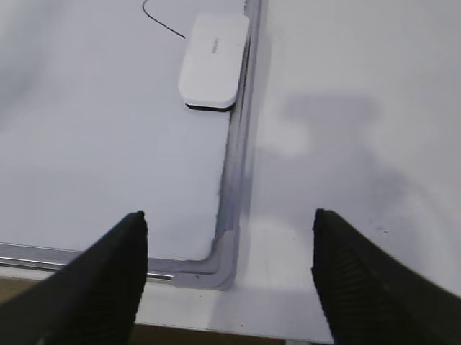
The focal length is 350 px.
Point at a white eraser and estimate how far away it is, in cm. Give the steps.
Pixel: (212, 64)
Edges: (184, 55), (241, 65)
Span in pixels = sqrt((241 - 184)**2 + (65 - 55)**2) = 58 px
Actual span ~ 6.2 cm
Depth = focal length * actual span / span in pixels = 350 * 6.2 / 58 = 37.4 cm
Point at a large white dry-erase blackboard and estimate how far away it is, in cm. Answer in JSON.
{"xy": [103, 143], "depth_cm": 36.0}
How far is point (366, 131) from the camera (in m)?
0.370
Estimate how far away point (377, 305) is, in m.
0.075
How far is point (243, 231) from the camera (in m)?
0.322
